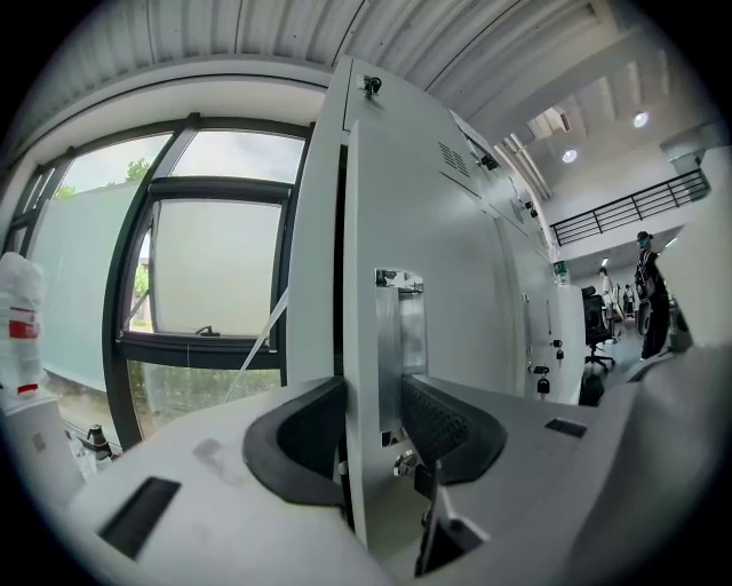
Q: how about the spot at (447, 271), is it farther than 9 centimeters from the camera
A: Yes.
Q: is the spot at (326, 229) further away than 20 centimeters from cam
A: No.
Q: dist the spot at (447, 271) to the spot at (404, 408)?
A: 11 centimeters.
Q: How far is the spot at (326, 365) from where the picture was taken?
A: 10 centimeters.
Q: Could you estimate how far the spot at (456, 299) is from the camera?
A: 14 centimeters.
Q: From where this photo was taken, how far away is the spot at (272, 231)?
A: 83 centimeters.
